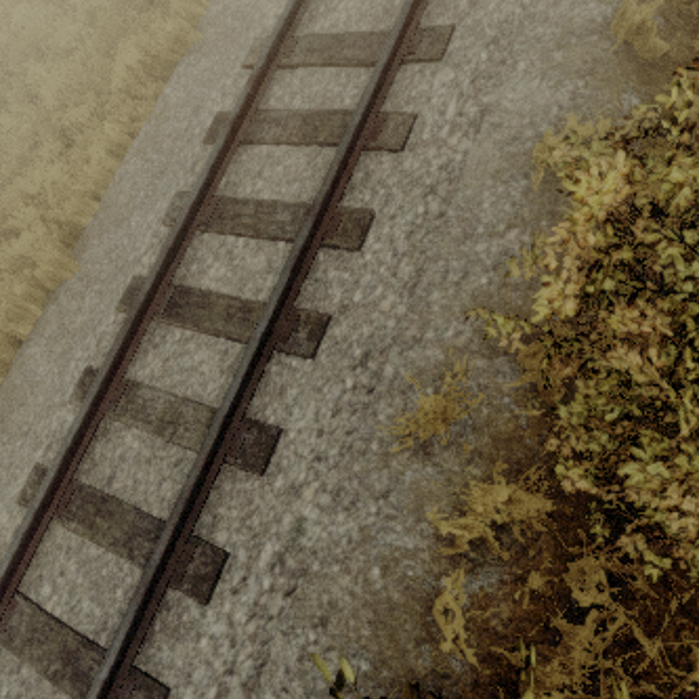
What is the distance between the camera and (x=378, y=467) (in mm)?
5082

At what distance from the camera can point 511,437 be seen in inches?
195

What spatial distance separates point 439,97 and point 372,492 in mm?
3640

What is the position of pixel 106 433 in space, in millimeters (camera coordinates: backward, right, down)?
(-6273, -2262, 795)

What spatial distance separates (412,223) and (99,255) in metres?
3.88

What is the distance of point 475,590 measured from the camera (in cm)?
463

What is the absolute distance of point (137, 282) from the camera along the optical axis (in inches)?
272

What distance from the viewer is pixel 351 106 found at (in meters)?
6.68

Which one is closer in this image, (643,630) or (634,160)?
(634,160)

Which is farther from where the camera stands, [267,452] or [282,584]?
[267,452]

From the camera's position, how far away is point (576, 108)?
5741mm

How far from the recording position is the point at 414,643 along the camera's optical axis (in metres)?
4.52

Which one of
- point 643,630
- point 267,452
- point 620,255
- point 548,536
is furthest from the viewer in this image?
point 267,452

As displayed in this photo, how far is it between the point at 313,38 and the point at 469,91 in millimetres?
2092

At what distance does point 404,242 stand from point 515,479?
2195mm

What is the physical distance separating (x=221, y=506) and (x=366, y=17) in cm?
520

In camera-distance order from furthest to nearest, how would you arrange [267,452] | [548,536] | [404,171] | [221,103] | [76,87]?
[76,87]
[221,103]
[404,171]
[267,452]
[548,536]

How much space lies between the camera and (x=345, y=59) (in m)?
6.93

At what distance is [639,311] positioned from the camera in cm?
220

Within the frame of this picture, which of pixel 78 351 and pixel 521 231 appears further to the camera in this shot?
pixel 78 351

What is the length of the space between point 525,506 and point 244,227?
3.75 meters

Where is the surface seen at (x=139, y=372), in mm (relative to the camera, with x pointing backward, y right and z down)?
(-6422, -1990, 233)

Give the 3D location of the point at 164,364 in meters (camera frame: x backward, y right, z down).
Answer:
(-6.32, -1.72, 0.15)
